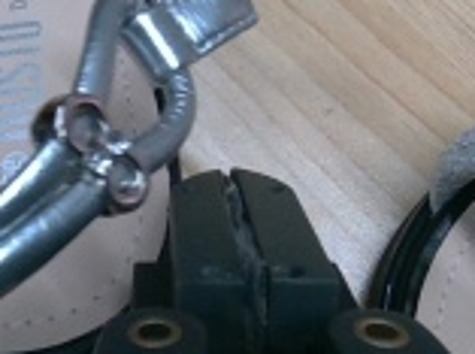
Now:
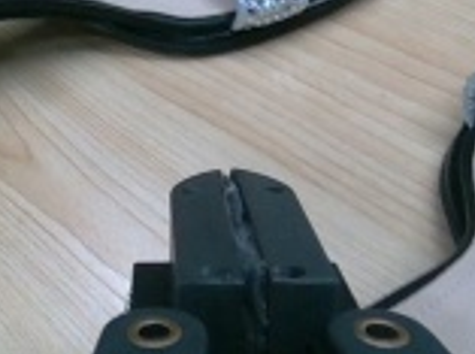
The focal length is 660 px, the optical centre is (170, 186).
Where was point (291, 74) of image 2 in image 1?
hidden
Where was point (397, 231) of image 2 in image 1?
out of view
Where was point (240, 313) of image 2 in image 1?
on the gripper
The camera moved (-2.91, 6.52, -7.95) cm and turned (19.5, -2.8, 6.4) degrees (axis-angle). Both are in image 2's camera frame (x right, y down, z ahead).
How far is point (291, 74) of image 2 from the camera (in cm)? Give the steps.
Same point in image 1: hidden, so can't triangulate
Depth by eye ≈ 25.4 cm
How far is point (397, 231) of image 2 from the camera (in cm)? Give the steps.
Same point in image 1: out of view, so can't triangulate
Depth by eye ≈ 20.2 cm
